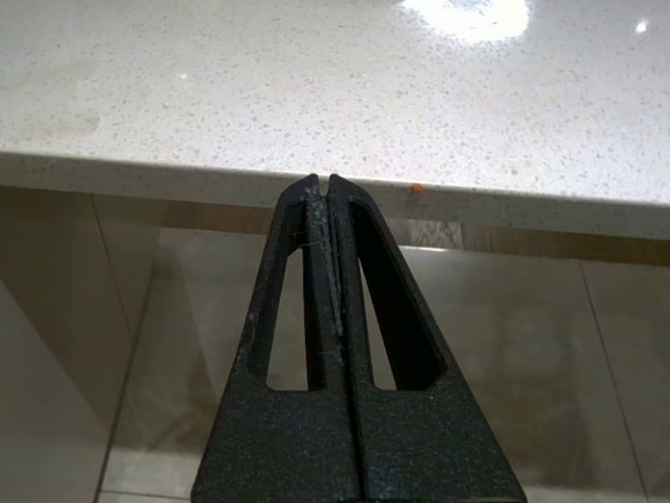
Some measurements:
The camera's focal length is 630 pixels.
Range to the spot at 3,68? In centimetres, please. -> 48.0
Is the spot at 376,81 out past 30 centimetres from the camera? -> yes
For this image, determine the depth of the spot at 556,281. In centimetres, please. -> 151.5
